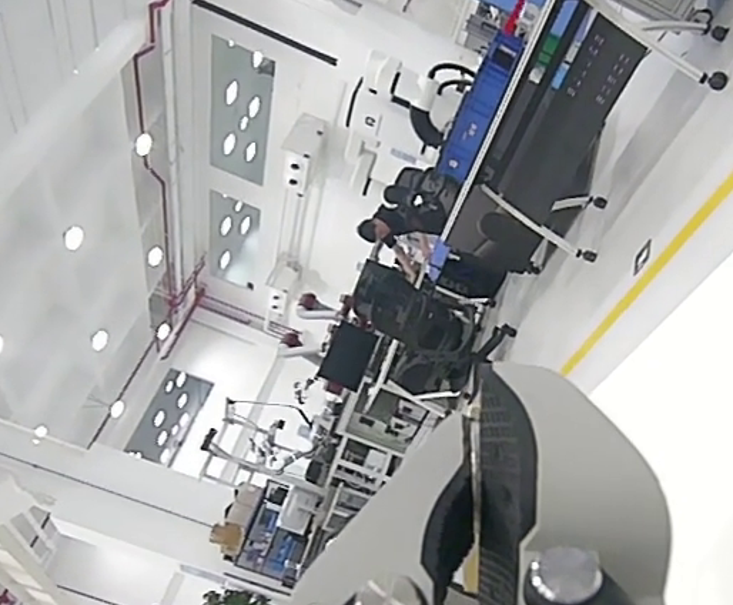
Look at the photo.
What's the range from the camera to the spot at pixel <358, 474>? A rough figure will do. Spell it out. Two hundred twenty inches.
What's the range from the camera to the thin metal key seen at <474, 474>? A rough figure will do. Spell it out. Five inches.
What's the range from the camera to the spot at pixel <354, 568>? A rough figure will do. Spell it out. Four inches.
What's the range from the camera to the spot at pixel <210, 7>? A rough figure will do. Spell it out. Two hundred seventy inches.
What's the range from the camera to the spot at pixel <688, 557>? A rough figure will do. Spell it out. Seventeen inches.
